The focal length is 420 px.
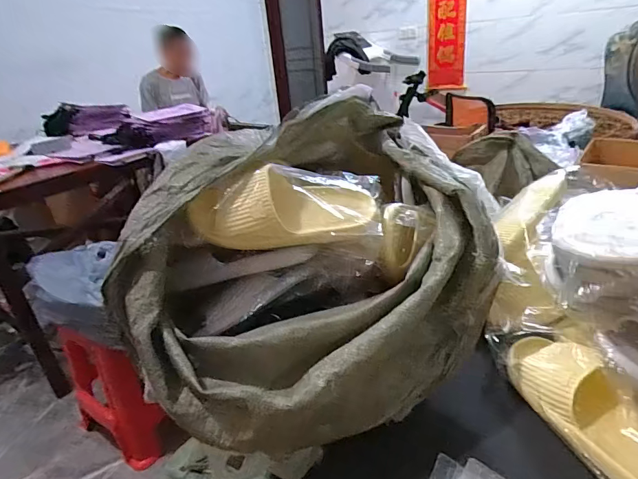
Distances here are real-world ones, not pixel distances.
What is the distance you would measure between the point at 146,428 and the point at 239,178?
54.01 inches

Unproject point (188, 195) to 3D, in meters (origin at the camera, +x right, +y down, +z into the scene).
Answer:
(-0.163, -0.055, 0.527)

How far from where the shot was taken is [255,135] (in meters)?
0.733

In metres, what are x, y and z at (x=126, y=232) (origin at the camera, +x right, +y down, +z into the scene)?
(-0.235, -0.009, 0.513)

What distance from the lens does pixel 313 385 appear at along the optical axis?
1.394 ft

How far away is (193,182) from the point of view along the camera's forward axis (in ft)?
1.765

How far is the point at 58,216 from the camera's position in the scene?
2205 millimetres

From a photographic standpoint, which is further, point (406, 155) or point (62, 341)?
point (62, 341)

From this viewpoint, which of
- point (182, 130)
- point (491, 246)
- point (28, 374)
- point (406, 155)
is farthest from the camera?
point (28, 374)

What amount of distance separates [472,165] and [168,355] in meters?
1.380

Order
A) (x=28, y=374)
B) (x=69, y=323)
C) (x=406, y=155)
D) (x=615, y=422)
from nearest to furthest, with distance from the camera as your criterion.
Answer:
1. (x=615, y=422)
2. (x=406, y=155)
3. (x=69, y=323)
4. (x=28, y=374)

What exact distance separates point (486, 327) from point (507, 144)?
109.4 centimetres

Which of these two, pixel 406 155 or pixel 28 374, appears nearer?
pixel 406 155

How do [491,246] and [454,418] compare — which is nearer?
[454,418]

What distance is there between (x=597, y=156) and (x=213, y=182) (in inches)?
91.63

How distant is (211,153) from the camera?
0.602 metres

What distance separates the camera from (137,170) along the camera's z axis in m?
1.608

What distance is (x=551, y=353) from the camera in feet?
1.749

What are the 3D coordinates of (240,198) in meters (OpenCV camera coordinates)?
(-0.098, -0.051, 0.530)

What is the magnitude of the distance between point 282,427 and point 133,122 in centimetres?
171.8

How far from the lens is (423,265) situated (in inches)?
21.15

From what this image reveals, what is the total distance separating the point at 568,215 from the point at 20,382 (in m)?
2.442

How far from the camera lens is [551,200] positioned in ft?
2.405
